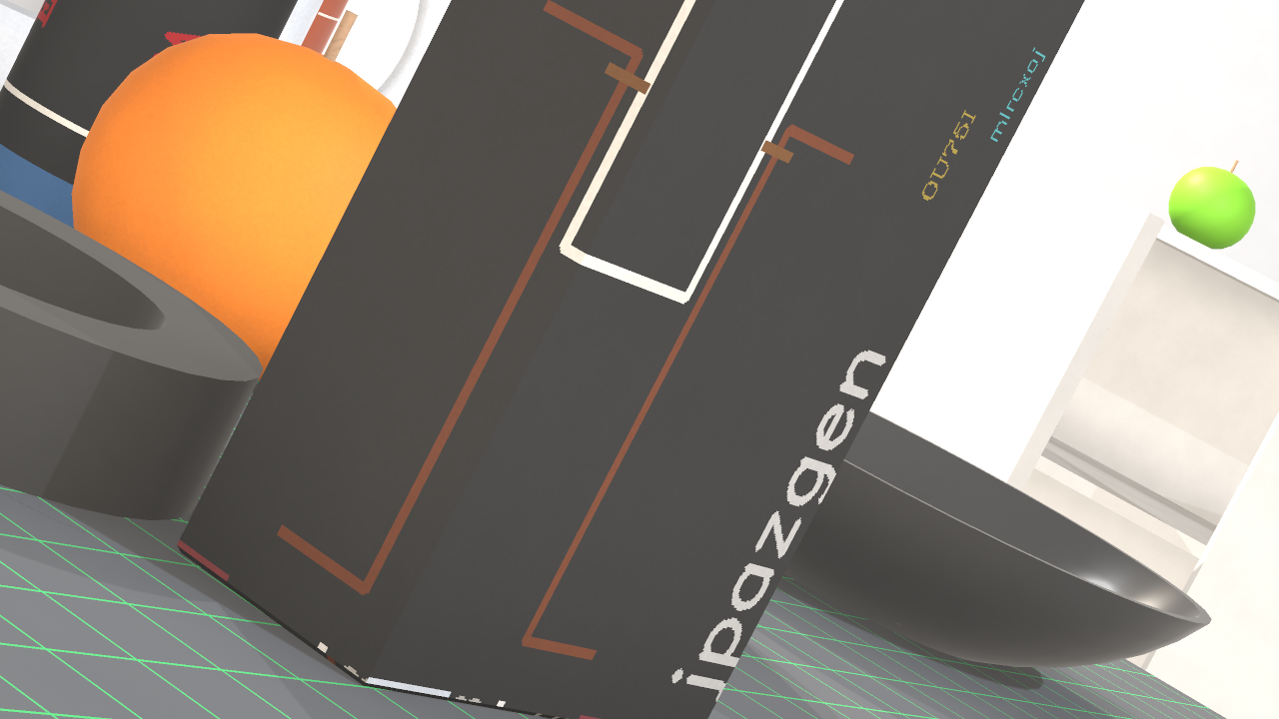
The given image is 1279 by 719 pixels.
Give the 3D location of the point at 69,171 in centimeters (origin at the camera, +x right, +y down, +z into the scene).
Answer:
(-11.9, -3.9, 68.7)

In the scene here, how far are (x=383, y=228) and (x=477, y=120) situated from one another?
2.1 cm

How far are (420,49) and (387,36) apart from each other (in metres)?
3.35

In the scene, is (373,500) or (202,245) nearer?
(373,500)

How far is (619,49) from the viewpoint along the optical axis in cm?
45.9

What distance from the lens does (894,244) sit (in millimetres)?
513

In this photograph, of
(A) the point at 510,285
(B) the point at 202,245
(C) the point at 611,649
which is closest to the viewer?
(A) the point at 510,285

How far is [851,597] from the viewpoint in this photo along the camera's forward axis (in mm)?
755

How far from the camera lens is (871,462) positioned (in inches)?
34.20

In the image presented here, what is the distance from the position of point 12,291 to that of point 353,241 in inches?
1.98

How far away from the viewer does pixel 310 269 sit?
0.62 meters

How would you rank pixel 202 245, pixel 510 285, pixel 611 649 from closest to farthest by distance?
pixel 510 285
pixel 611 649
pixel 202 245

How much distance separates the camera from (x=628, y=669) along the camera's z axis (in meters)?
0.51

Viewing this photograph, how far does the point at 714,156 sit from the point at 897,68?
40 mm

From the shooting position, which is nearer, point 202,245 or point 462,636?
point 462,636

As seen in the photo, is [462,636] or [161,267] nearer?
[462,636]

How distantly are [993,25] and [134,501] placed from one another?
0.15 m

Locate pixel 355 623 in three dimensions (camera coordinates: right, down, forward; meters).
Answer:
(-0.040, 0.037, 0.465)

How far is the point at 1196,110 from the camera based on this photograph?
183.99 inches

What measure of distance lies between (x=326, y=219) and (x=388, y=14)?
3.67 metres

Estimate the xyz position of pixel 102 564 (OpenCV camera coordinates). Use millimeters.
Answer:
(-74, 28, 456)

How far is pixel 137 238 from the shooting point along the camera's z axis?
2.026 ft

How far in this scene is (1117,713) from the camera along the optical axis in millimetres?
822
